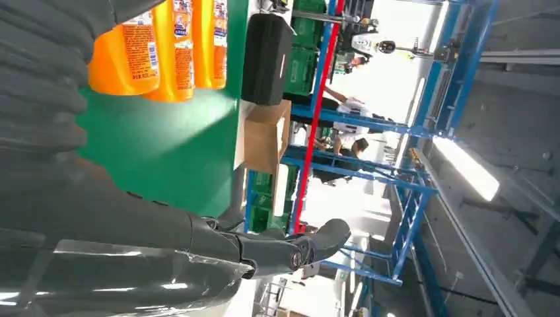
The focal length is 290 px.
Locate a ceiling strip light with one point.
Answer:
[465, 168]

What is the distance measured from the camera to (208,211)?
32.54 inches
